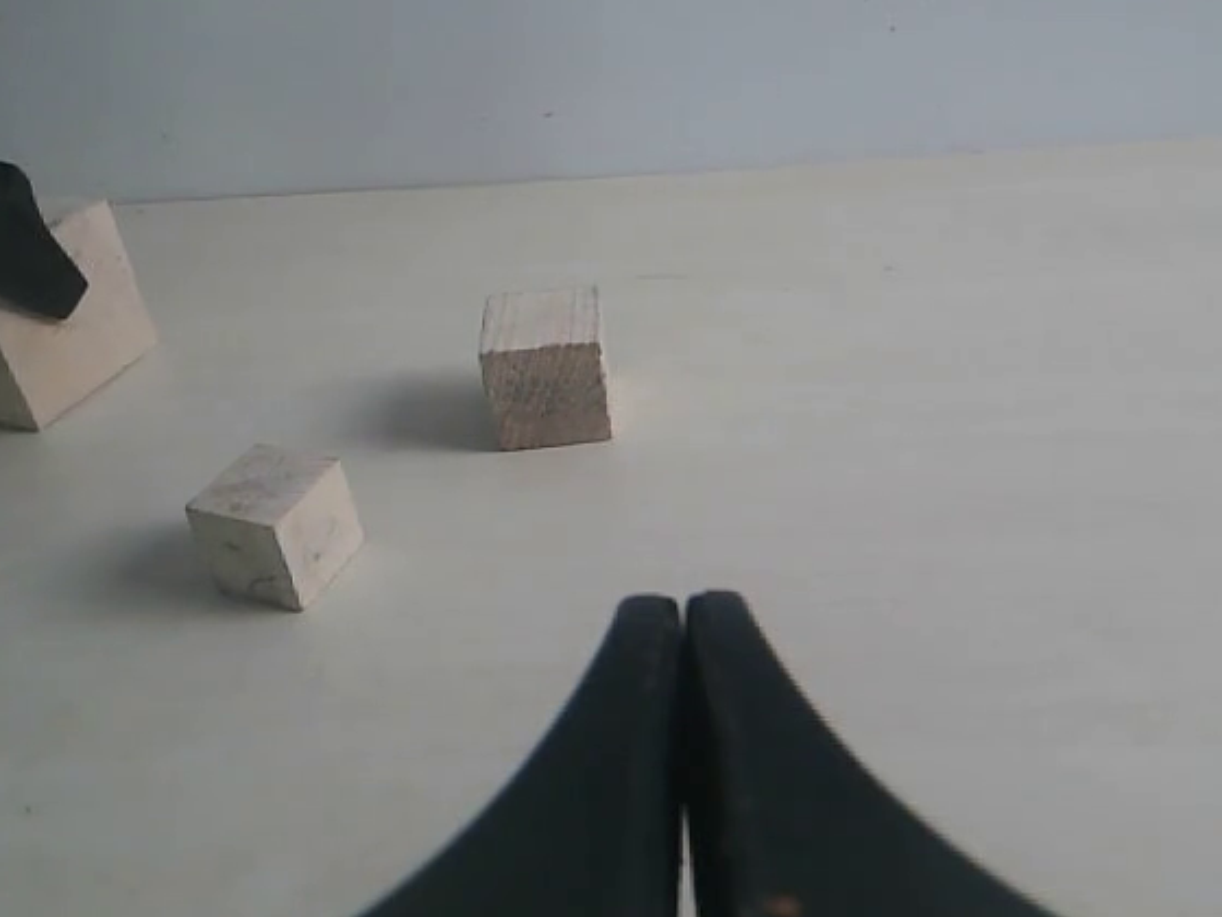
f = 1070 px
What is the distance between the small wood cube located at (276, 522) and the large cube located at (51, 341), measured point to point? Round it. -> roughly 21 cm
